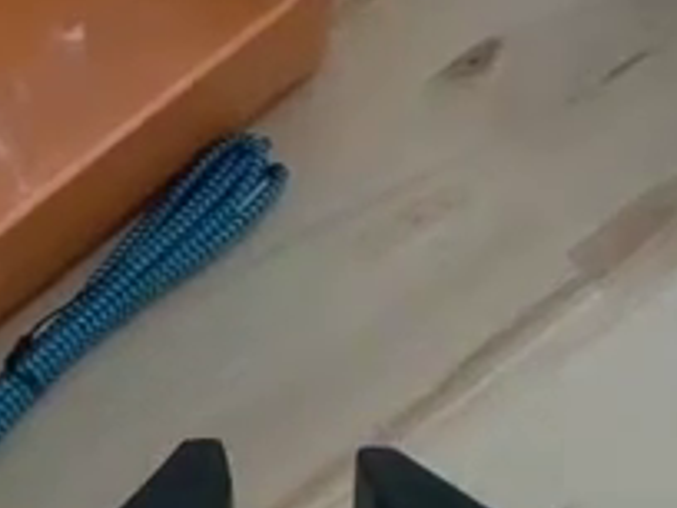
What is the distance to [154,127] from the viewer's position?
0.26m

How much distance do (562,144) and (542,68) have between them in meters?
0.03

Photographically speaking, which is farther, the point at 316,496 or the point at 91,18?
the point at 91,18

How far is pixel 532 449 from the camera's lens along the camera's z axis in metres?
0.27

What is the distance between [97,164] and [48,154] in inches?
2.38

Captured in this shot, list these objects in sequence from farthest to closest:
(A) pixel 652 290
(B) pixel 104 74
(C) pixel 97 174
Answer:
1. (B) pixel 104 74
2. (A) pixel 652 290
3. (C) pixel 97 174

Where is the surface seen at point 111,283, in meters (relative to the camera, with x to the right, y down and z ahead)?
(-0.060, 0.008, 0.279)

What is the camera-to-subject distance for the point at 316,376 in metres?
0.28

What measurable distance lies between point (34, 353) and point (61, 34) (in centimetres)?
10.8

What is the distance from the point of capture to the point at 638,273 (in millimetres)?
288

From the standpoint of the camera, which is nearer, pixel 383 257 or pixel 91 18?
pixel 383 257

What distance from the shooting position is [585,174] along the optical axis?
0.30 meters

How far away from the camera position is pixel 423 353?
281mm

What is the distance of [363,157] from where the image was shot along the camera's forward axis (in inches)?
12.07

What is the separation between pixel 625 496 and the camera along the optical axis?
0.866 feet

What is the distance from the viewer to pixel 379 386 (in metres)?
0.28

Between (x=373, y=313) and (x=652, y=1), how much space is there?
0.408 feet

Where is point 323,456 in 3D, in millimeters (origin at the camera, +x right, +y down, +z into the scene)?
(-5, 51, 271)

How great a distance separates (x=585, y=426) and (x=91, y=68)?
17.3 centimetres

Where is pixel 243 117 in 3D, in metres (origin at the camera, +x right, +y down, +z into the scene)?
(-0.027, -0.037, 0.299)

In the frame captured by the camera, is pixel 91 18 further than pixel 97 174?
Yes

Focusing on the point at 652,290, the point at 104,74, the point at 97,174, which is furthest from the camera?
the point at 104,74
